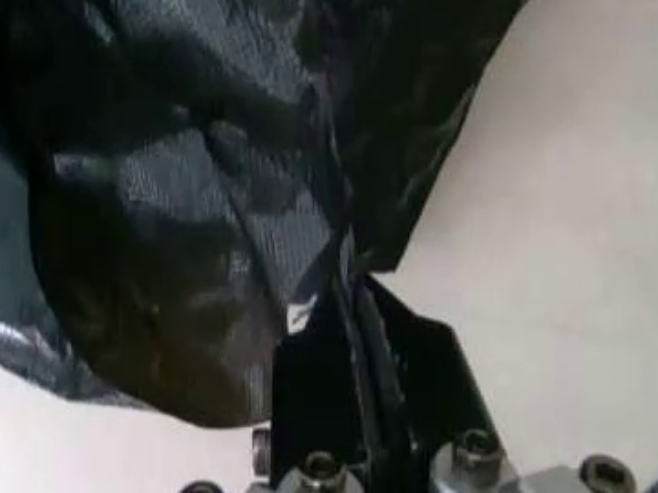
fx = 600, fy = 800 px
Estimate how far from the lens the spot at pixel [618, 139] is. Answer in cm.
35.8 centimeters
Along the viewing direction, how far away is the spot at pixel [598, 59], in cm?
32.6 centimeters
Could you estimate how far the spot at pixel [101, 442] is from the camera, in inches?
20.6 inches
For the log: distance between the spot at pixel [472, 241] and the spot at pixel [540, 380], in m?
0.152 meters
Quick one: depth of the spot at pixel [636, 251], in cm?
41.2 centimeters
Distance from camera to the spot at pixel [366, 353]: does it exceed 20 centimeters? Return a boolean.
false
